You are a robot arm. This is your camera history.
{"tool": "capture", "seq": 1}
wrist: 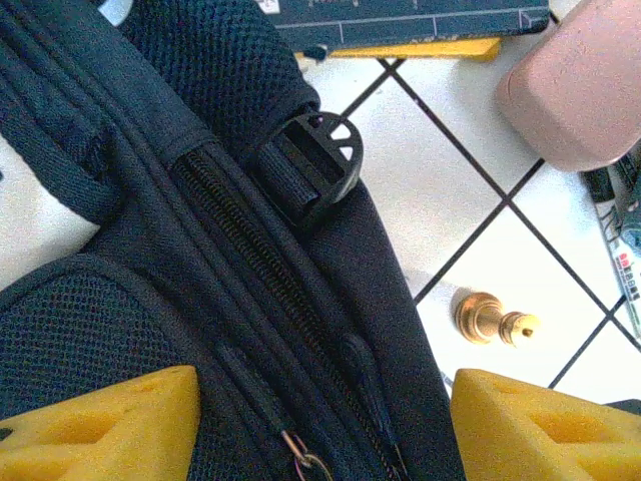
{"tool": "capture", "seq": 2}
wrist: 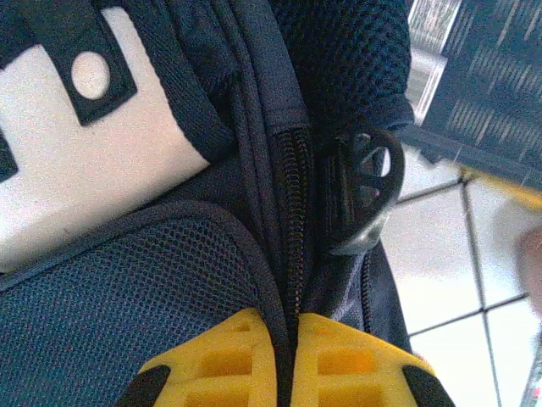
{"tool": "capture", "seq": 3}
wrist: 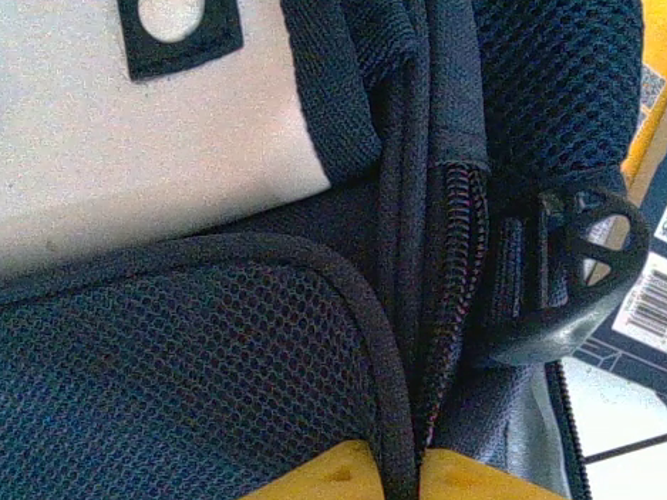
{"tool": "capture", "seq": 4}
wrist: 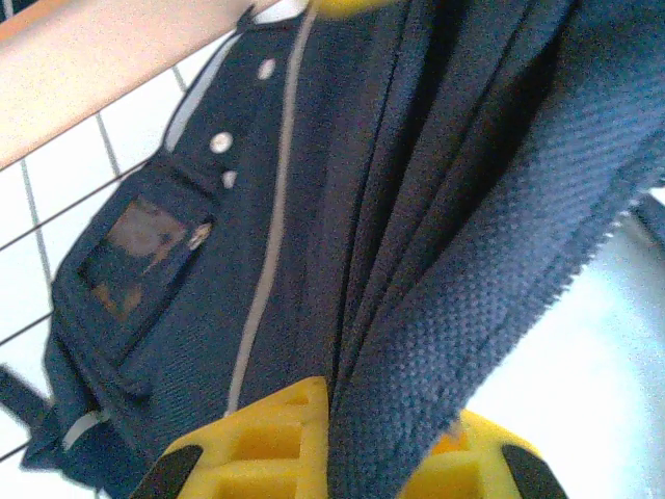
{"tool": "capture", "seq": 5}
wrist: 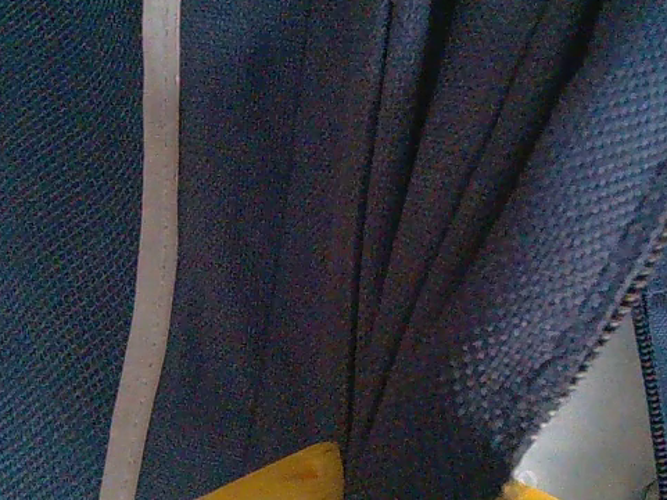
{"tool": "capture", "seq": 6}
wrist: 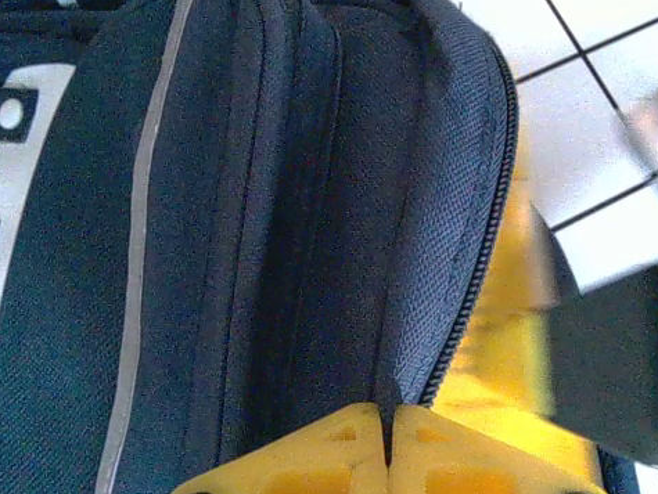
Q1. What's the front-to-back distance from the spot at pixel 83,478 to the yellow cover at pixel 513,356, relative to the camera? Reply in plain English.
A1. My estimate is 33 millimeters.

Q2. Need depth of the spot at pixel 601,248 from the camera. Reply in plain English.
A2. Roughly 335 millimeters from the viewpoint.

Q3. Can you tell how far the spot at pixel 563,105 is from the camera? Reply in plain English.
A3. 356 millimeters from the camera.

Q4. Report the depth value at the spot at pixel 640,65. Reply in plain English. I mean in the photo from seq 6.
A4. The camera is 361 millimeters from the spot at pixel 640,65.

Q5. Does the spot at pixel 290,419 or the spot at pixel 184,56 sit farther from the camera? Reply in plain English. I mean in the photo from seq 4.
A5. The farther one is the spot at pixel 184,56.

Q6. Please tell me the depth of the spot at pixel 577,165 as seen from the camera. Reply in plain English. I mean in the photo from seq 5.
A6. Roughly 62 millimeters.

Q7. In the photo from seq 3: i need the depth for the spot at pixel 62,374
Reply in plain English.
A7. I'd say 114 millimeters.

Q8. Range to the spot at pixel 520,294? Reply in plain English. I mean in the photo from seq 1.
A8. 232 millimeters or so.

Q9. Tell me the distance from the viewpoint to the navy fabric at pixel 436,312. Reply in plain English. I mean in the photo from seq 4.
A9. Depth: 58 millimeters.

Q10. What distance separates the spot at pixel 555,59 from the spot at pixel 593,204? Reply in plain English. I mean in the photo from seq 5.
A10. It's about 20 millimeters.

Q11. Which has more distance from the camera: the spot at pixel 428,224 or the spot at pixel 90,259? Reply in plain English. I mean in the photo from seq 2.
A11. That would be the spot at pixel 428,224.

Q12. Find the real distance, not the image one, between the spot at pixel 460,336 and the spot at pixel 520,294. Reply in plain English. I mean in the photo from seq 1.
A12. Roughly 45 millimeters.

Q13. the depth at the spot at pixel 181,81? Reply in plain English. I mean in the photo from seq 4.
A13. Estimated at 437 millimeters.

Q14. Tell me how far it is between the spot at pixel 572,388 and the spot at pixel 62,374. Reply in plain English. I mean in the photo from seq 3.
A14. Around 197 millimeters.

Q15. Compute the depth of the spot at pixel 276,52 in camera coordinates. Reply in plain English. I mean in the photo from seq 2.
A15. 108 millimeters from the camera.

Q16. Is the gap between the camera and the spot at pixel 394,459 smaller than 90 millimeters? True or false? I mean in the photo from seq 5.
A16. True.

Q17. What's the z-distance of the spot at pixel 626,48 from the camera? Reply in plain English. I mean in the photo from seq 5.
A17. Estimated at 62 millimeters.

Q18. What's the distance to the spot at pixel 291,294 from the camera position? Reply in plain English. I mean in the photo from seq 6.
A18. The depth is 133 millimeters.

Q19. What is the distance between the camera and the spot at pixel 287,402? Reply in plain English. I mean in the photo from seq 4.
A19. Estimated at 79 millimeters.

